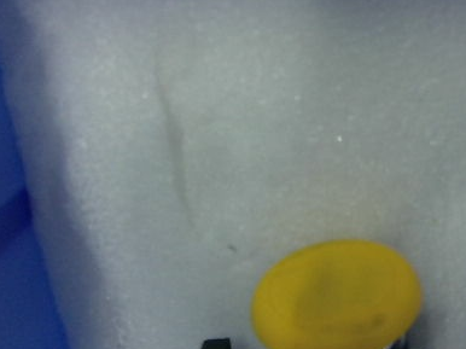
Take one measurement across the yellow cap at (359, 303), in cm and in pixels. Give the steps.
True span ~ 3.8 cm
Edge pixels: (252, 303), (420, 303)
Span in pixels = 420 - 252 = 168 px
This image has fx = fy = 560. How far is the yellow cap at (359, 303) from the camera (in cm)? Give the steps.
Distance from the camera = focal length * true span / span in pixels = 560 * 3.8 / 168 = 12.7 cm
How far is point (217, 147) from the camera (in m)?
0.140
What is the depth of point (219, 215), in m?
0.145
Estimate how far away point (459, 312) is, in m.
0.156
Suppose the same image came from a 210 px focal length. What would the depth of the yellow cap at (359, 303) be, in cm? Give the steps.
Distance from the camera = focal length * true span / span in pixels = 210 * 3.8 / 168 = 4.8 cm
